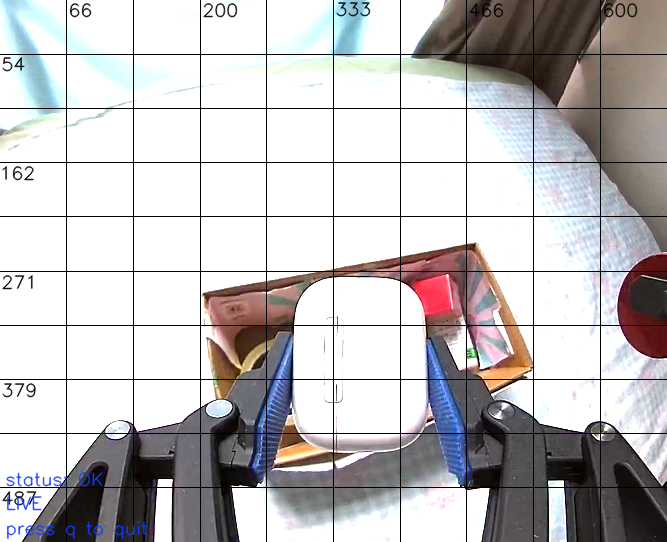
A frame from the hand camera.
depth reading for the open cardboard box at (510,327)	354 mm
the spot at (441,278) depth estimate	374 mm
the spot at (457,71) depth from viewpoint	713 mm
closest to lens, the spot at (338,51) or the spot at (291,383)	The spot at (291,383)
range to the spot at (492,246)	504 mm
